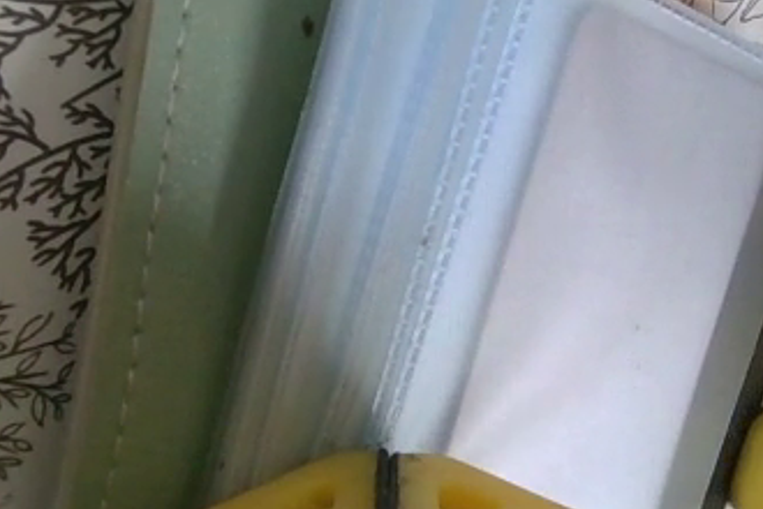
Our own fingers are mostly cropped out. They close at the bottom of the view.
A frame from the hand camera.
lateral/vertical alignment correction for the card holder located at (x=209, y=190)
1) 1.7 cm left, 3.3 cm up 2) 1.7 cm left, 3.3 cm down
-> 1
